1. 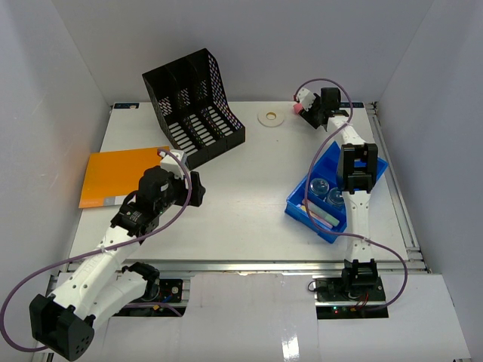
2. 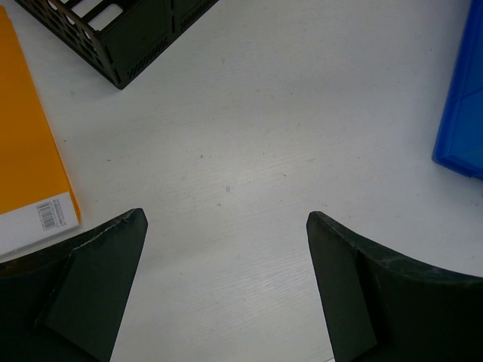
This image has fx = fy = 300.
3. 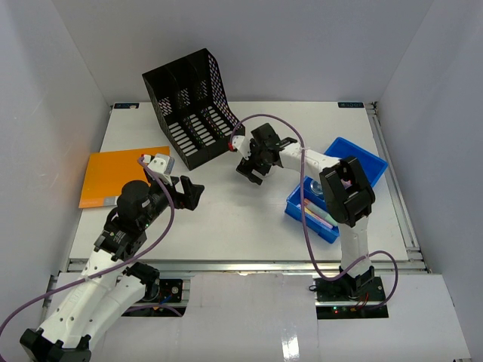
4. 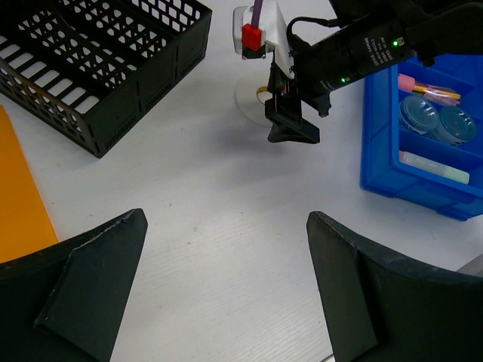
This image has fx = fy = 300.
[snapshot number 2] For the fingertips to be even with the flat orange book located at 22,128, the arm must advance 14.2 centimeters.
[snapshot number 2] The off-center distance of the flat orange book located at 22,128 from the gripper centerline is 20.6 centimeters to the left.
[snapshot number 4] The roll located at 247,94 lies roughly 37.9 centimeters from the fingertips.
